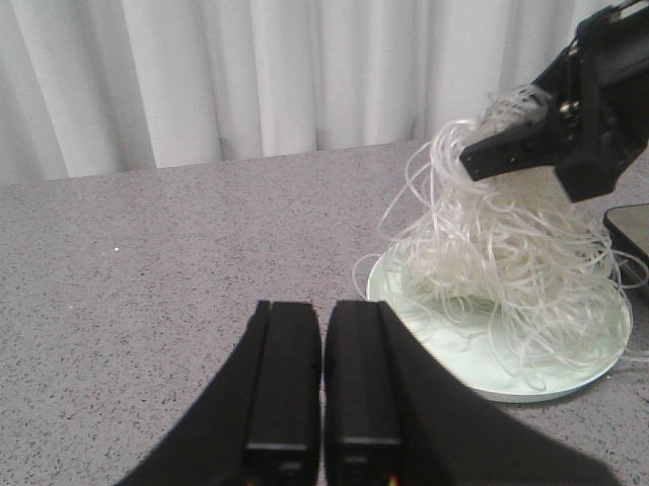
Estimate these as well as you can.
<question>How far from the camera would you say the spot at (75,91) is?
1: 58.4 cm
2: 28.4 cm</question>
<answer>1</answer>
<question>whats closer to the camera the spot at (342,442) or the spot at (452,301)
1: the spot at (342,442)
2: the spot at (452,301)</question>
<answer>1</answer>
<question>For this image, determine the depth of the spot at (522,138).
1: 55.6 cm
2: 27.6 cm</question>
<answer>2</answer>
<question>Is the spot at (265,471) nearer the camera than the spot at (340,327), or is it the reverse?
1: the spot at (340,327)
2: the spot at (265,471)</question>
<answer>2</answer>
<question>Please report the distance between the lens and the spot at (104,325).
1: 12.6 cm
2: 22.4 cm
3: 39.9 cm
4: 71.1 cm</question>
<answer>3</answer>
